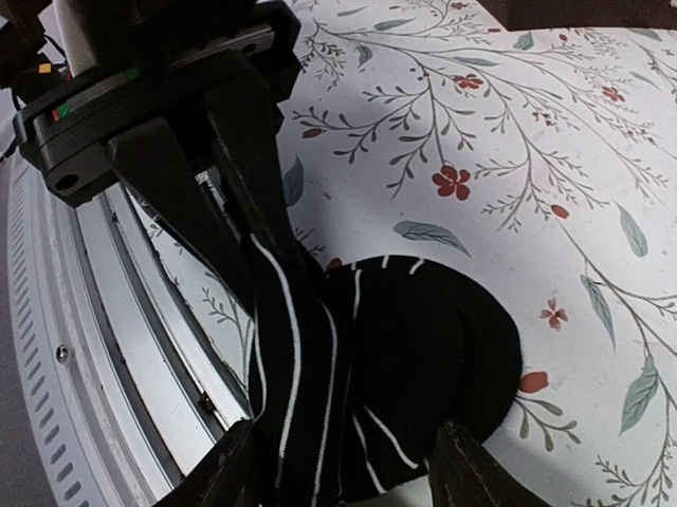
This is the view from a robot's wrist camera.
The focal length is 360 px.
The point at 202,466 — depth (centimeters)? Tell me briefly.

6.6 centimetres, roughly.

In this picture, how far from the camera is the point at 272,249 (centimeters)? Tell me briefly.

It's about 10.7 centimetres away.

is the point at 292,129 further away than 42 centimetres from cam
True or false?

False.

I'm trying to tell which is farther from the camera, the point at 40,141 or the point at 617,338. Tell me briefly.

I'd go with the point at 617,338.

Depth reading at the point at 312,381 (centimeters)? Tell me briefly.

That's 9.2 centimetres.

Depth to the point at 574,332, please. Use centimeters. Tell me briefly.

Estimated at 10.7 centimetres.

